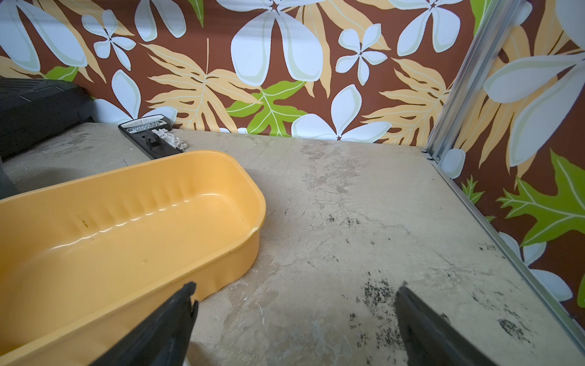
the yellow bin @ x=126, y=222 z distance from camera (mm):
250
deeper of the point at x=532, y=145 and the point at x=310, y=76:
point at x=310, y=76
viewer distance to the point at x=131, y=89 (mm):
472
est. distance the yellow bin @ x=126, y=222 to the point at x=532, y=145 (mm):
561
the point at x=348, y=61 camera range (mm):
410
